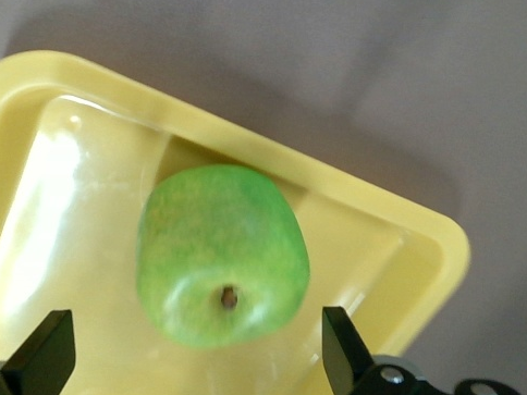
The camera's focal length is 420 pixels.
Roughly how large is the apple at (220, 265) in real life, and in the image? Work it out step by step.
Real size ≈ 8.0 cm
Endpoints: (201, 166), (236, 342)
Apparent size = √((236 - 201)² + (342 - 166)²) = 179 px
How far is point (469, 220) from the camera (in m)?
0.264
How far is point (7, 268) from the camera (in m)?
0.227
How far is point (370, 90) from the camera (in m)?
0.218
